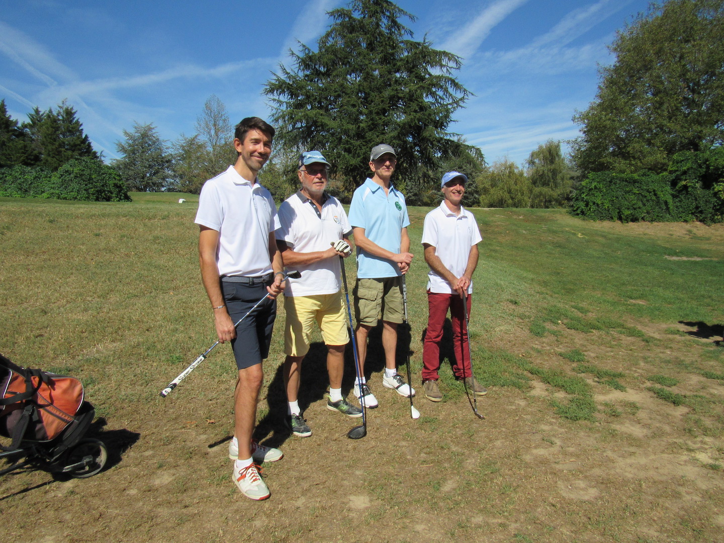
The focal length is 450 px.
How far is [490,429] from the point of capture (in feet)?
13.2

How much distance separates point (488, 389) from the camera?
4902 millimetres

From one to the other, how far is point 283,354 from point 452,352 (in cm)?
221

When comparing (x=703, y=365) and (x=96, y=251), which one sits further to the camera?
(x=96, y=251)

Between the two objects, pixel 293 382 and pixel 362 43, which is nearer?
pixel 293 382

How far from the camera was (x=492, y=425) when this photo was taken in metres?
4.11

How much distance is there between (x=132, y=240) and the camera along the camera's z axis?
31.2 feet

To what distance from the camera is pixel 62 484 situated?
3109 mm

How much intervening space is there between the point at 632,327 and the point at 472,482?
5669mm

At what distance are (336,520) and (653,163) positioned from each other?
112 ft

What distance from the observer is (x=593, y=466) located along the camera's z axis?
3426 mm

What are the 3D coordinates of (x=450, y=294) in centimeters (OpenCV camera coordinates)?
(91, 24, 465)

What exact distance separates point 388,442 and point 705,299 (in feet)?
31.0

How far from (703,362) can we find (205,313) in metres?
6.67

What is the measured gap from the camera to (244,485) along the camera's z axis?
3047mm

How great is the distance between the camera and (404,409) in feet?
14.5

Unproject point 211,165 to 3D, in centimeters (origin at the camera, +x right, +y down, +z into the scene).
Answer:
(-1501, -1060, 4522)

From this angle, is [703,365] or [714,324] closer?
[703,365]

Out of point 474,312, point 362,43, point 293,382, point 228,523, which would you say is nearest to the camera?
point 228,523

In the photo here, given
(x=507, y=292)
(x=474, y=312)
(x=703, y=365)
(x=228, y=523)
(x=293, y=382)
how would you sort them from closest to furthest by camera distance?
(x=228, y=523), (x=293, y=382), (x=703, y=365), (x=474, y=312), (x=507, y=292)

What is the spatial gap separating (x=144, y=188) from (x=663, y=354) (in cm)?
6248

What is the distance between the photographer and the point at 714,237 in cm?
2056

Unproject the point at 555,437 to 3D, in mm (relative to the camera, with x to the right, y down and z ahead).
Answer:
(1657, 1420, 3877)
